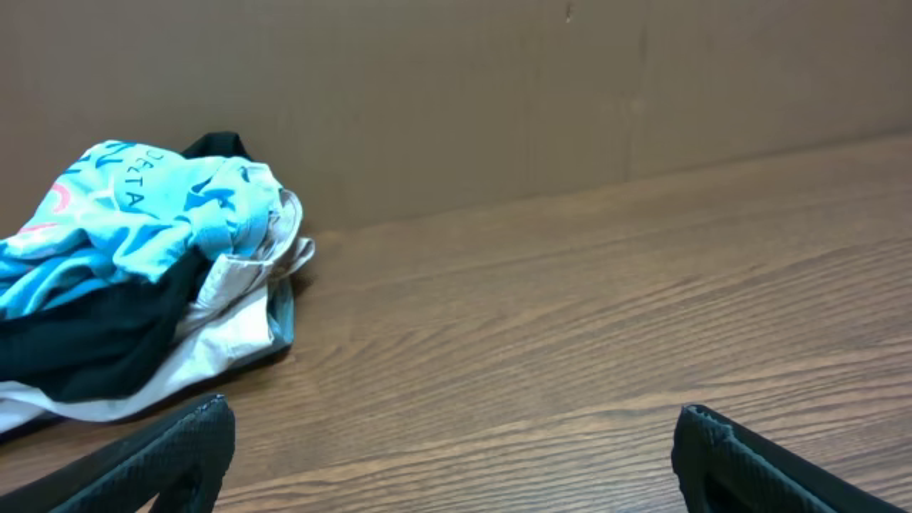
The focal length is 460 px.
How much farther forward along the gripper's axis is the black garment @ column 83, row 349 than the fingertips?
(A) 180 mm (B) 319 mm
(A) 180 mm
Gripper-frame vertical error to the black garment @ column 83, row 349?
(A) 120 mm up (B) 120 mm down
(B) 120 mm down
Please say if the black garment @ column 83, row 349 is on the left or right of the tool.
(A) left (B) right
(A) left
